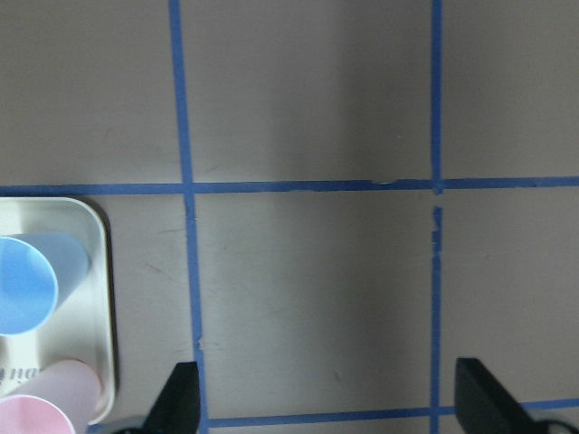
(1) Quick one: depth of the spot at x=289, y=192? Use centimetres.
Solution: Approximately 39.6 cm.
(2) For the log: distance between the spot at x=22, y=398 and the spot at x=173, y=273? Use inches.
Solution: Around 6.3 in.
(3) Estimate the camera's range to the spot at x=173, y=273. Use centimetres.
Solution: The depth is 39.8 cm.
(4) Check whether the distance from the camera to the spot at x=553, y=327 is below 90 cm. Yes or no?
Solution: Yes
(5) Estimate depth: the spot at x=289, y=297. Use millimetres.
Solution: Depth: 408 mm.
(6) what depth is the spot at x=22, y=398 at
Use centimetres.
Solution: Somewhere near 35.5 cm.
